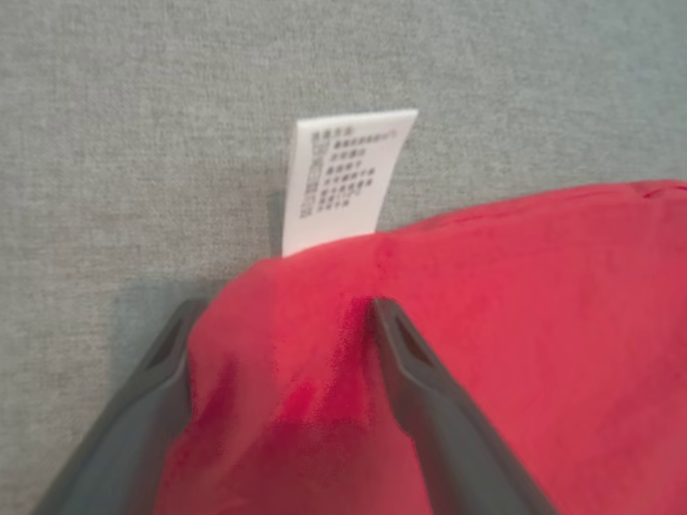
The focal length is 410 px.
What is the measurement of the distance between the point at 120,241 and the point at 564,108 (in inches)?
5.76

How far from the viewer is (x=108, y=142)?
0.306 feet

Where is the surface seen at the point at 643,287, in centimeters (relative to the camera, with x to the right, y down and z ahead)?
(9.9, 1.0, 14.4)

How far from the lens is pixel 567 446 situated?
0.123 meters

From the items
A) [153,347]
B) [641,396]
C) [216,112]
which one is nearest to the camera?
[153,347]

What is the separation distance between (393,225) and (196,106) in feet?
0.202

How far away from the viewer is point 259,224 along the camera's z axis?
0.337ft

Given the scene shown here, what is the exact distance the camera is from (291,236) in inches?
3.85

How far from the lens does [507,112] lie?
139mm

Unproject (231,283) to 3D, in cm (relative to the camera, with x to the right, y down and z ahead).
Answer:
(-2.7, 0.6, 9.6)

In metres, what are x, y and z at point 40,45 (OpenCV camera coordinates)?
(-0.073, -0.051, 0.092)

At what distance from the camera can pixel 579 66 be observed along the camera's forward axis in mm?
156

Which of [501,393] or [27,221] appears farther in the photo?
[501,393]

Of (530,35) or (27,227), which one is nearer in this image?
(27,227)

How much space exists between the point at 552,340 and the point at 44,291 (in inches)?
5.38

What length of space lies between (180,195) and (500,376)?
10.0 centimetres

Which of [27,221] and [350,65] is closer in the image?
[27,221]

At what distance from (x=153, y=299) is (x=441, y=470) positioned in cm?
6.9

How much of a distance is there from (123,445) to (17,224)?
0.190ft

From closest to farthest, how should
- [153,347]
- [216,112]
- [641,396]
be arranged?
[153,347] < [216,112] < [641,396]

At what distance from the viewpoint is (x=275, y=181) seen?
106mm

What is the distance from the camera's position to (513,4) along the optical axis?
150 mm

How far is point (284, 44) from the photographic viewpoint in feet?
0.378
